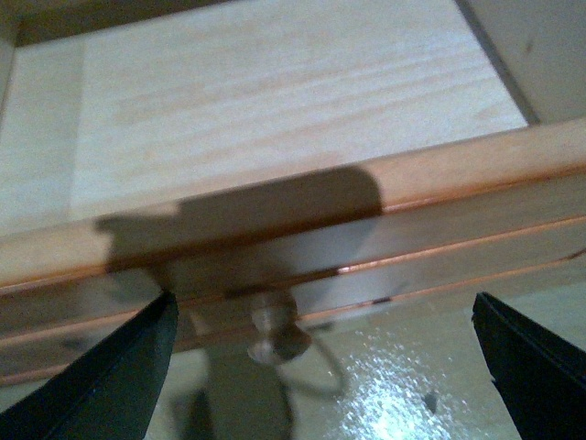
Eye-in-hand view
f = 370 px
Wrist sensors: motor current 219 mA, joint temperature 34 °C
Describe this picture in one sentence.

Two dark gripper fingers reach in from the sides near an open, empty wooden drawer, with a small round knob below its front edge and a bright reflection on the shiny surface beneath.

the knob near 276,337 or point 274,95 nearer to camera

It looks like the knob near 276,337 is nearer.

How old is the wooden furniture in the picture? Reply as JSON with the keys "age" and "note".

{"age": null, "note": "The photo can't show how old the furniture is."}

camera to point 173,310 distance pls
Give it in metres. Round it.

Its depth is about 0.10 m.

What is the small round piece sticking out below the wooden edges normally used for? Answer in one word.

Pulling

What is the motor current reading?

219 mA

